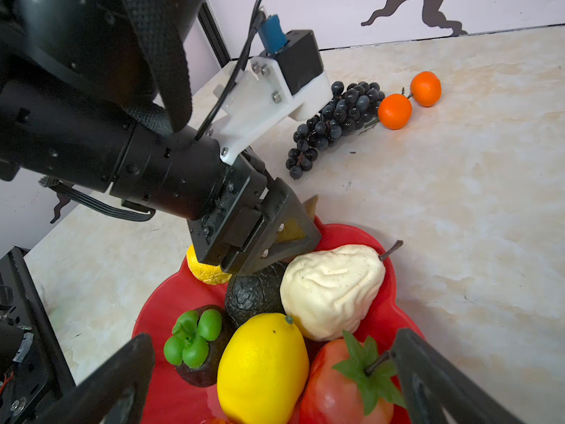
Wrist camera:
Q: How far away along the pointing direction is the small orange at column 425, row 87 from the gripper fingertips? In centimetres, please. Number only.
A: 30.3
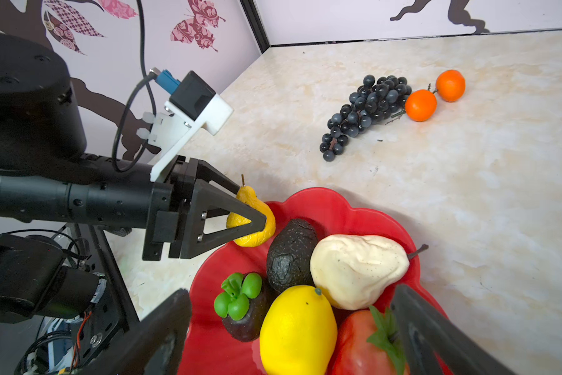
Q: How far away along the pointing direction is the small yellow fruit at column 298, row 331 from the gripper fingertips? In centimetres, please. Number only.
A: 3.7
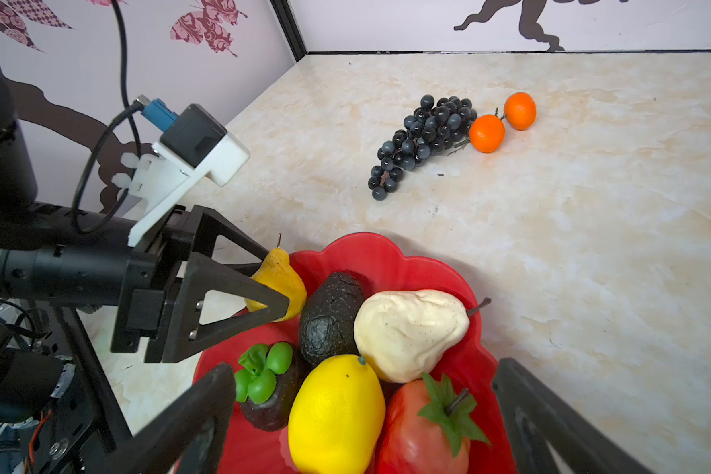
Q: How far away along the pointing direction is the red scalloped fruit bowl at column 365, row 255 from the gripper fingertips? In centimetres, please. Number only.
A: 16.9
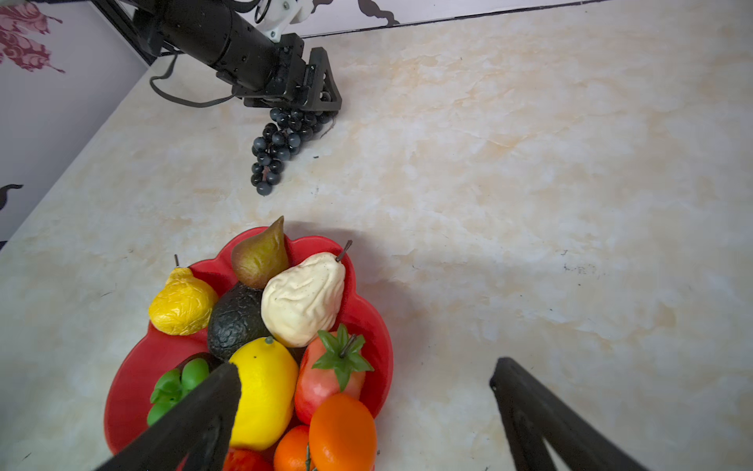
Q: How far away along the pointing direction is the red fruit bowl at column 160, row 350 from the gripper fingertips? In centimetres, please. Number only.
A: 11.9
